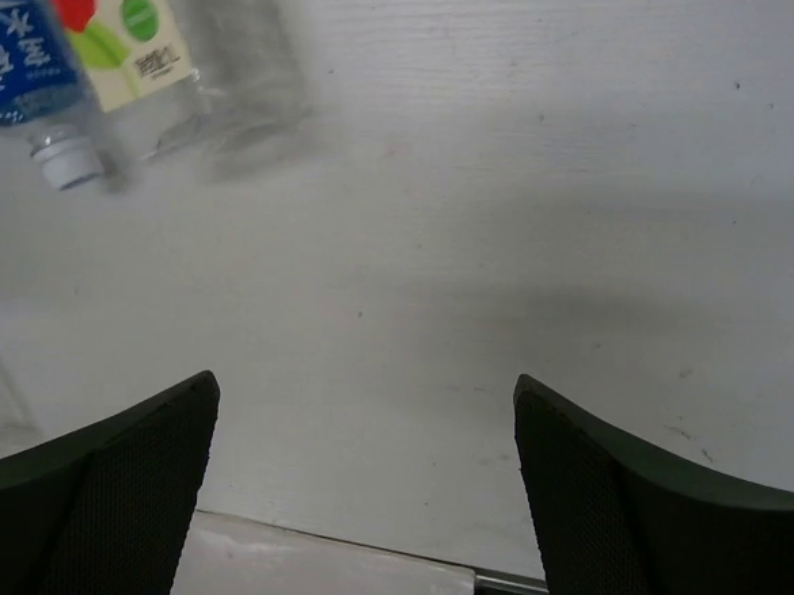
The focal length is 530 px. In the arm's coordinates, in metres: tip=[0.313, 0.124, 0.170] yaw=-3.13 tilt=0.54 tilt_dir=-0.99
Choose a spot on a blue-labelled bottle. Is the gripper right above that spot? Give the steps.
Blue-labelled bottle: at (8, 75)
Going straight down, the gripper lands at: (467, 238)
Gap right in the image: about -0.231 m
Gap up in the image: about 0.081 m
Image right, in the arm's axes = (cos(yaw), sin(yaw)) = (cos(-3.13), sin(-3.13)) = (-1.000, -0.012)
Image up, in the arm's axes = (-sin(yaw), cos(yaw)) = (0.012, -1.000)
Move = gap right * image right + gap up * image up = -0.231 * (-1.000, -0.012) + 0.081 * (0.012, -1.000) = (0.232, -0.078) m
Target = tip + move = (0.313, 0.124) + (0.232, -0.078) = (0.545, 0.046) m
Length of the move = sqrt(0.232^2 + (-0.078)^2) = 0.245 m
Lined up (within 0.02 m)? 0.245 >= 0.02, so no
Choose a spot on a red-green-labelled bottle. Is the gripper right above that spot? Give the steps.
Red-green-labelled bottle: at (135, 41)
Going straight down, the gripper lands at: (467, 238)
Gap right in the image: about -0.124 m
Gap up in the image: about 0.092 m
Image right, in the arm's axes = (cos(yaw), sin(yaw)) = (cos(-3.13), sin(-3.13)) = (-1.000, -0.012)
Image up, in the arm's axes = (-sin(yaw), cos(yaw)) = (0.012, -1.000)
Move = gap right * image right + gap up * image up = -0.124 * (-1.000, -0.012) + 0.092 * (0.012, -1.000) = (0.125, -0.091) m
Target = tip + move = (0.313, 0.124) + (0.125, -0.091) = (0.438, 0.033) m
Length of the move = sqrt(0.125^2 + (-0.091)^2) = 0.155 m
Lined up (within 0.02 m)? 0.155 >= 0.02, so no
